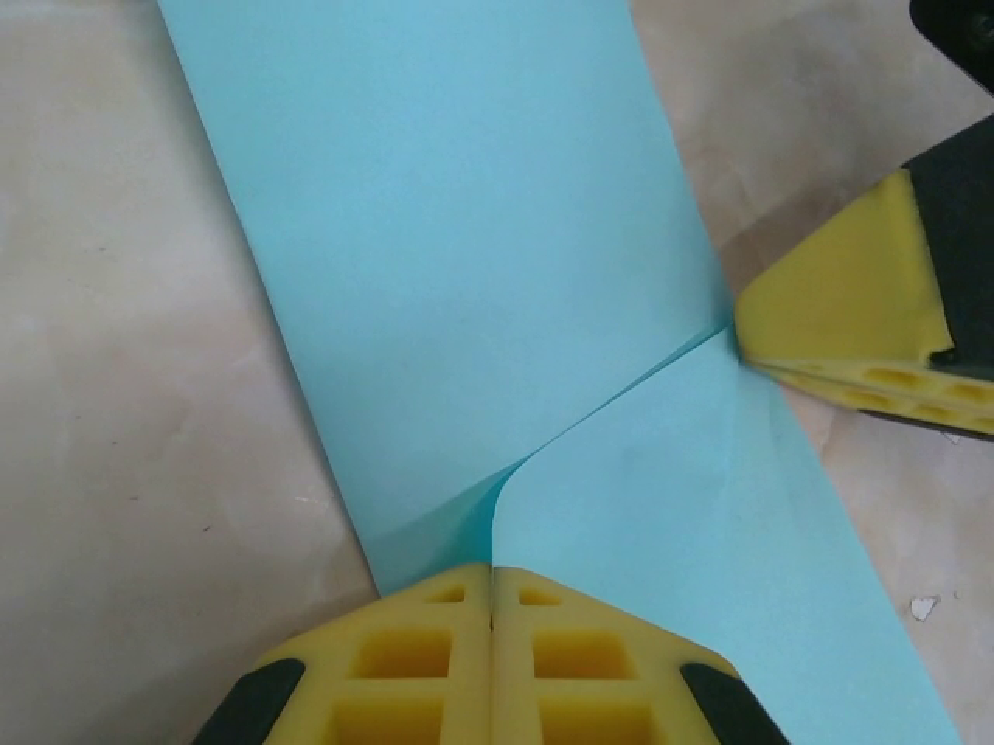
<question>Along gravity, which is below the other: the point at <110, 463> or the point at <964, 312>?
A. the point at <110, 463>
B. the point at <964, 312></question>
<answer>A</answer>
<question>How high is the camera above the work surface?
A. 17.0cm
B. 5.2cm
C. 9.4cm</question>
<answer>C</answer>
